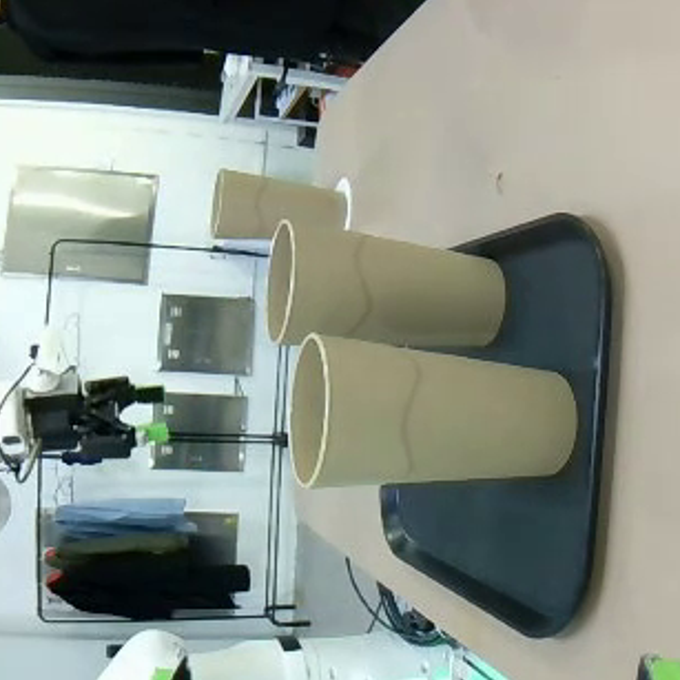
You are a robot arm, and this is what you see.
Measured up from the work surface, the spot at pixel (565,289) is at 0.0cm.
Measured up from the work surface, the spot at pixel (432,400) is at 10.0cm.
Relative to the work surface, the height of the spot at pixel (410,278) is 7.7cm.
